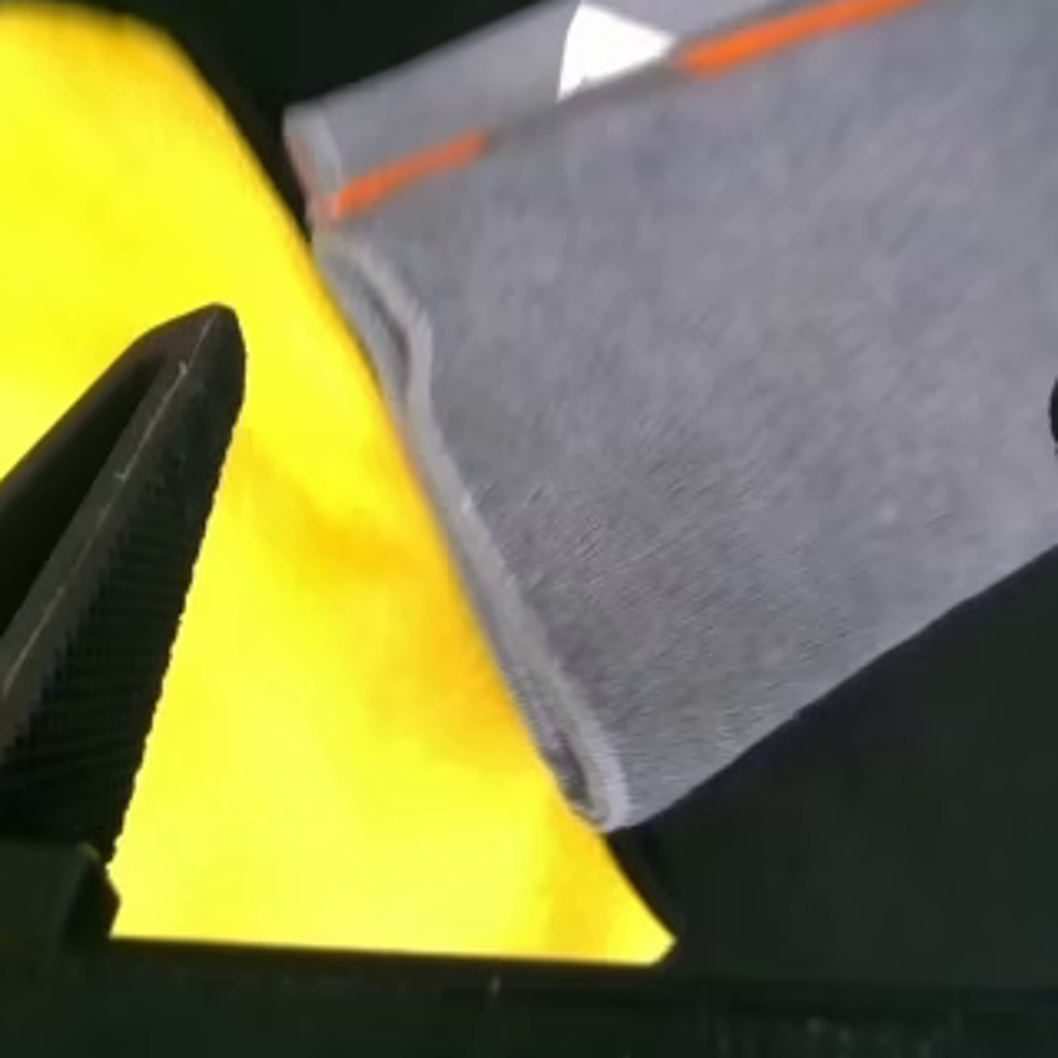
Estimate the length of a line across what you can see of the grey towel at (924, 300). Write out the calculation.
Physical size ≈ 16.5 cm
Edges: (805, 43), (1040, 548)
Size in pixels = √((1040 - 805)² + (548 - 43)²) = 557 px
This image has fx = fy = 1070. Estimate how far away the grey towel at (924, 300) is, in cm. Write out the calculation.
Depth = focal length × physical size / size in pixels = 1070 × 16.5 / 557 = 31.7 cm
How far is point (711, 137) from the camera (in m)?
0.293
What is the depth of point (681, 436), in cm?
28.6
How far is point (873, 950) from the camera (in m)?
0.306
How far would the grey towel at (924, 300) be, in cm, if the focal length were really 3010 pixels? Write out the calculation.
Depth = focal length × physical size / size in pixels = 3010 × 16.5 / 557 = 89.2 cm
